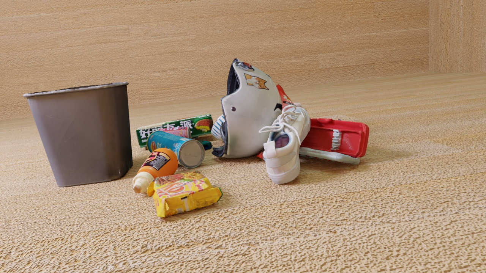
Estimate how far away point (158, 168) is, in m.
0.69
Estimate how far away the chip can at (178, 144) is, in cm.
89.7
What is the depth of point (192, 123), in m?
1.10
